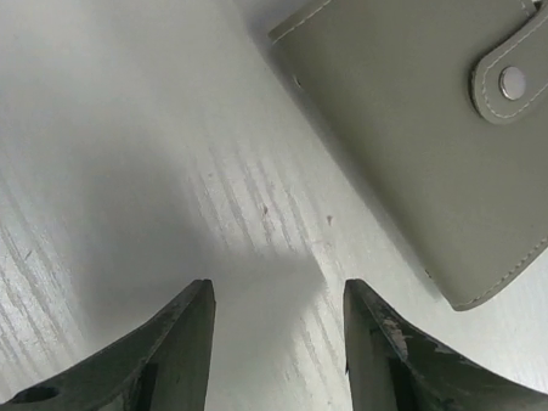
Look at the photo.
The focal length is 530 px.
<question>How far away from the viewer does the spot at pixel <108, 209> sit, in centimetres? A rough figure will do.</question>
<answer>14 centimetres</answer>
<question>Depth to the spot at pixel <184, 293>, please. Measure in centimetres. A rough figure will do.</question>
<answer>13 centimetres</answer>
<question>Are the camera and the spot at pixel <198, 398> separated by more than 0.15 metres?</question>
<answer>no</answer>
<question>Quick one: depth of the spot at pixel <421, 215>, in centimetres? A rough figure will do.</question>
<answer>16 centimetres</answer>
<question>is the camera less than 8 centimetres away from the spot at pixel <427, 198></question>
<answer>no</answer>
